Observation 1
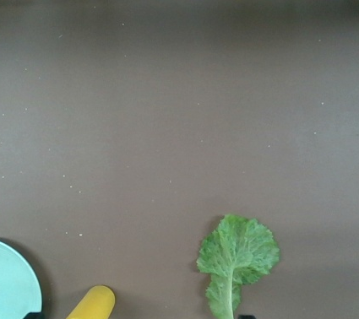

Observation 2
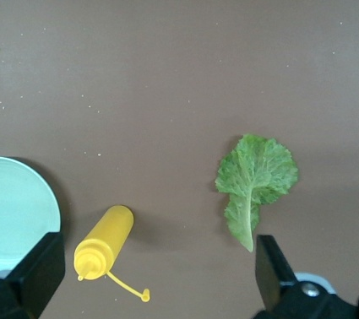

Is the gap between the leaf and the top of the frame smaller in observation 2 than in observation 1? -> yes
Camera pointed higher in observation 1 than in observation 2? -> yes
